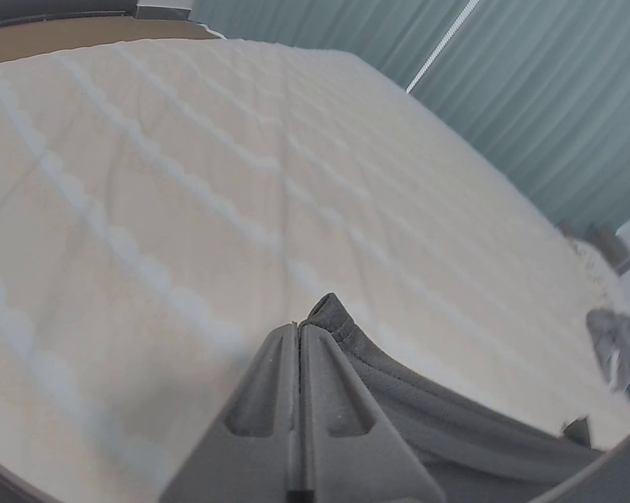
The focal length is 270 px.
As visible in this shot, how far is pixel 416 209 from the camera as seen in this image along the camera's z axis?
1.212ft

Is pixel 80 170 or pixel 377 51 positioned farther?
pixel 377 51

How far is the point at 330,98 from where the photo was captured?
0.47 metres

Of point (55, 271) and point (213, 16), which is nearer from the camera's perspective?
point (55, 271)

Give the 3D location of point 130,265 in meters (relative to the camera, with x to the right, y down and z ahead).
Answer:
(-0.107, 0.013, 0.140)

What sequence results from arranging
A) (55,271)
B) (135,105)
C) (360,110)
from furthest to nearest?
(360,110), (135,105), (55,271)

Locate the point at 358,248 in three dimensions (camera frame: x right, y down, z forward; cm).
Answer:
(4.1, -0.3, 25.8)

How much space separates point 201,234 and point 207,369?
8.9 cm

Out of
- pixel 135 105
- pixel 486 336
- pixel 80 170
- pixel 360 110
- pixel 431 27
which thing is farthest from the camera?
pixel 431 27

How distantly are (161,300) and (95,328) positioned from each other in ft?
0.13

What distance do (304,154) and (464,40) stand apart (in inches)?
56.53

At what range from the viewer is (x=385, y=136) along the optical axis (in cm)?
49.1

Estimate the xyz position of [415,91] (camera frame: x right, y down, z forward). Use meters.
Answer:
(0.585, -0.871, 1.304)

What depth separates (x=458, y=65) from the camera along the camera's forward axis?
112.0 cm

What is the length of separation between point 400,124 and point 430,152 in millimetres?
103

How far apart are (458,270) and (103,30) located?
1785 mm

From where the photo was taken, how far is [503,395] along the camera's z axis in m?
0.25

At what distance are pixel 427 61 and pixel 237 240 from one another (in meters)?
1.55

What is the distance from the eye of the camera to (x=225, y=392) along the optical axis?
0.14m

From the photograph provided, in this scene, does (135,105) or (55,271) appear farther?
(135,105)

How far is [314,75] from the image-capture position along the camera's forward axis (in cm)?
51.9

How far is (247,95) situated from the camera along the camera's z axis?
1.030 ft

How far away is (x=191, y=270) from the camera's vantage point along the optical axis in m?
0.16
